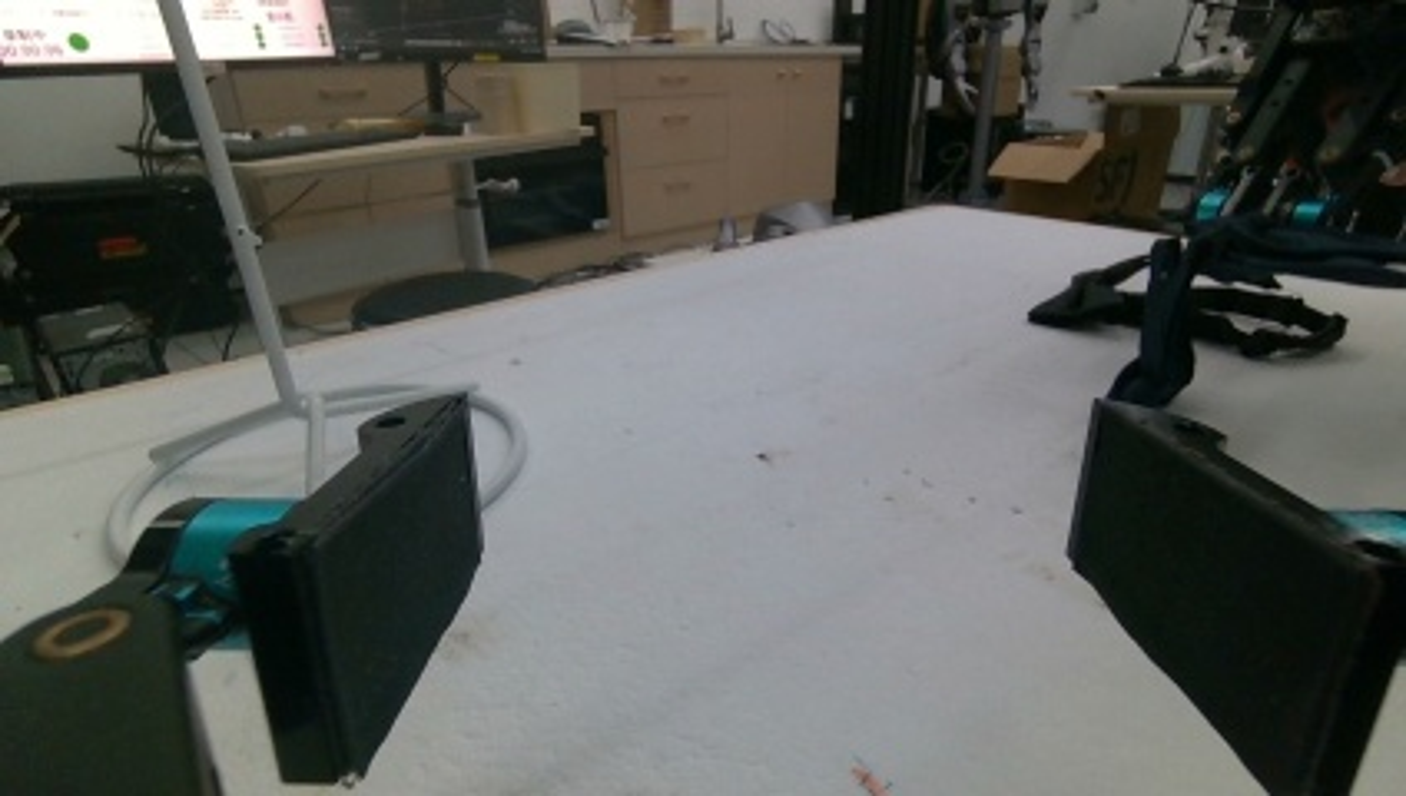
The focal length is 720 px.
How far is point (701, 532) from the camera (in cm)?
22.9
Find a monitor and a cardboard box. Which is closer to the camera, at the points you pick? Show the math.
Monitor: pixel (61, 34), depth ≈ 120.5 cm
Cardboard box: pixel (1086, 174), depth ≈ 214.2 cm
Depths: 120.5 < 214.2
Answer: monitor
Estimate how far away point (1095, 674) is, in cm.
17.3
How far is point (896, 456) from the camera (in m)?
0.27
